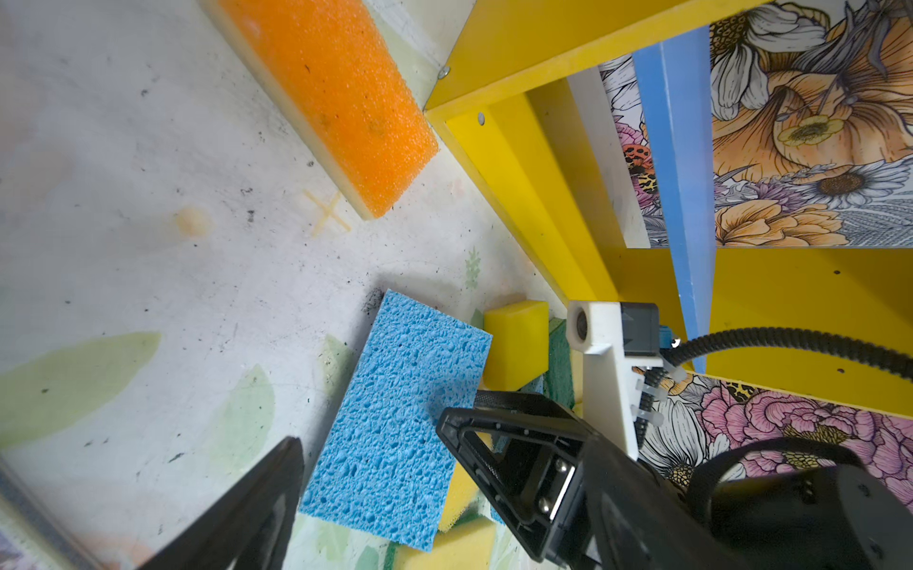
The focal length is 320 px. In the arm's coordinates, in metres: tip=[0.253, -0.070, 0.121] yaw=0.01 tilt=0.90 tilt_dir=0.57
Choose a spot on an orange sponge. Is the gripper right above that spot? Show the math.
Orange sponge: pixel (312, 48)
Going straight down, the gripper lands at: (287, 371)
Gap right in the image ≈ 0.006 m
Gap up in the image ≈ 0.151 m
Image right, in the arm's axes = (cos(yaw), sin(yaw)) = (cos(0.01), sin(0.01)) = (1.000, 0.010)
Image up, in the arm's axes = (-sin(yaw), cos(yaw)) = (-0.010, 1.000)
Move = gap right × image right + gap up × image up = 0.006 × (1.000, 0.010) + 0.151 × (-0.010, 1.000) = (0.004, 0.151) m
New position = tip + move = (0.253, -0.070) + (0.004, 0.151) = (0.257, 0.081) m
Distance to move = √(0.004² + 0.151²) = 0.151 m
Lined up (within 0.02 m)? 0.151 ≥ 0.02, so no
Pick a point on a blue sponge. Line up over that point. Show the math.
Blue sponge: pixel (382, 476)
Going straight down, the gripper lands at: (287, 371)
Gap right in the image ≈ 0.038 m
Gap up in the image ≈ -0.058 m
Image right, in the arm's axes = (cos(yaw), sin(yaw)) = (cos(0.01), sin(0.01)) = (1.000, 0.010)
Image up, in the arm's axes = (-sin(yaw), cos(yaw)) = (-0.010, 1.000)
Move = gap right × image right + gap up × image up = 0.038 × (1.000, 0.010) + (-0.058) × (-0.010, 1.000) = (0.039, -0.058) m
New position = tip + move = (0.253, -0.070) + (0.039, -0.058) = (0.292, -0.128) m
Distance to move = √(0.039² + (-0.058)²) = 0.070 m
Lined up to begin with (within 0.02 m)? 0.070 ≥ 0.02, so no
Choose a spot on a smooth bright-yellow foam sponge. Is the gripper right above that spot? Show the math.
Smooth bright-yellow foam sponge: pixel (515, 323)
Going straight down, the gripper lands at: (287, 371)
Gap right in the image ≈ 0.190 m
Gap up in the image ≈ 0.002 m
Image right, in the arm's axes = (cos(yaw), sin(yaw)) = (cos(0.01), sin(0.01)) = (1.000, 0.010)
Image up, in the arm's axes = (-sin(yaw), cos(yaw)) = (-0.010, 1.000)
Move = gap right × image right + gap up × image up = 0.190 × (1.000, 0.010) + 0.002 × (-0.010, 1.000) = (0.190, 0.004) m
New position = tip + move = (0.253, -0.070) + (0.190, 0.004) = (0.443, -0.066) m
Distance to move = √(0.190² + 0.004²) = 0.190 m
Lined up (within 0.02 m)? 0.190 ≥ 0.02, so no
